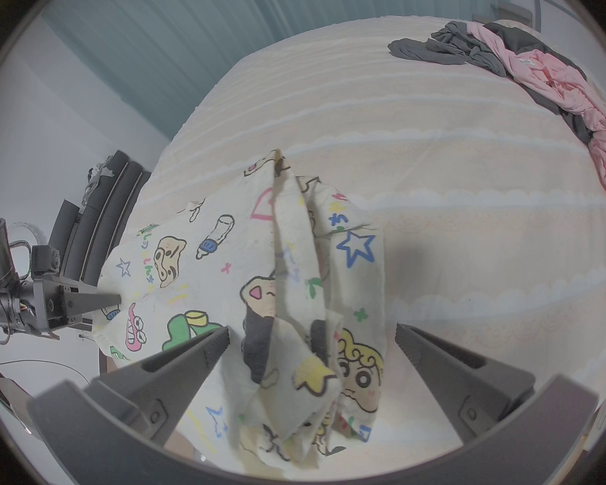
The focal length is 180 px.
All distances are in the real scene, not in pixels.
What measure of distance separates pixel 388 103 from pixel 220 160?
23.8cm

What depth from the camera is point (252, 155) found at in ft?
0.680

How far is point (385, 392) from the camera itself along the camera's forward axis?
0.259 feet

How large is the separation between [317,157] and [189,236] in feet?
0.452

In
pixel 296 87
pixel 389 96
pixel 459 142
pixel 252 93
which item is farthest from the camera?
pixel 252 93

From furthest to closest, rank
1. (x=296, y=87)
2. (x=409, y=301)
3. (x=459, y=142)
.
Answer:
(x=296, y=87) → (x=459, y=142) → (x=409, y=301)

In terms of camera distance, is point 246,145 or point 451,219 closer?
point 451,219

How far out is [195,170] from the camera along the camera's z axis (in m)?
0.262

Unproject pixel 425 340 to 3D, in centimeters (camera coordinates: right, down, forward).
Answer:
(5.3, 4.2, 6.1)

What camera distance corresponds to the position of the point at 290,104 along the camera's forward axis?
229 mm

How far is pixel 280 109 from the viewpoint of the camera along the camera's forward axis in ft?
0.763

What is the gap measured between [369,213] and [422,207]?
0.131 feet

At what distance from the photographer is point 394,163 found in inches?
5.18

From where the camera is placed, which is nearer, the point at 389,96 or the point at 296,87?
the point at 389,96

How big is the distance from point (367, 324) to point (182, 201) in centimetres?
28.9

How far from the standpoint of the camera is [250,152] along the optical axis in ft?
0.696

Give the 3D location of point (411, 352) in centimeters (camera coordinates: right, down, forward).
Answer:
(5.1, 5.3, 6.8)

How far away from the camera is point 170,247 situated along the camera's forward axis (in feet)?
0.445

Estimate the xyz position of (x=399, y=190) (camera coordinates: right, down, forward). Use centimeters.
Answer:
(7.4, -3.9, 12.2)

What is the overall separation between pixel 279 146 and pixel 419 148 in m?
0.149

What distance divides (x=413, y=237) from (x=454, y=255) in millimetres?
31

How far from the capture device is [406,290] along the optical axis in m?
0.098

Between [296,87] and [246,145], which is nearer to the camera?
[246,145]
